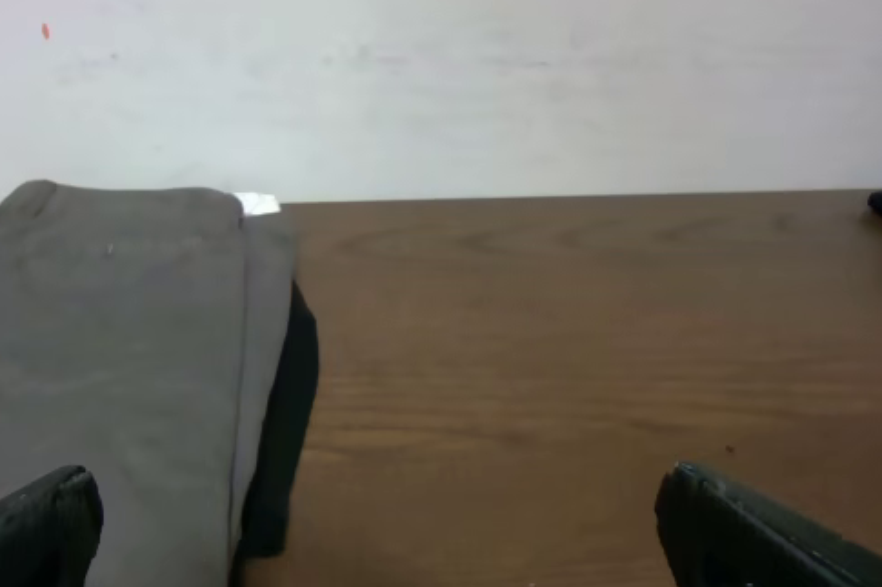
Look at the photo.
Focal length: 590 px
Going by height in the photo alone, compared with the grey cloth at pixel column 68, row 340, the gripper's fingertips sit lower.
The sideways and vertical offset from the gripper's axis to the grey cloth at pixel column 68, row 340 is 18.5 centimeters left and 10.9 centimeters down.
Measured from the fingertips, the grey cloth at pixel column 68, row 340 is 31.2 centimeters away.
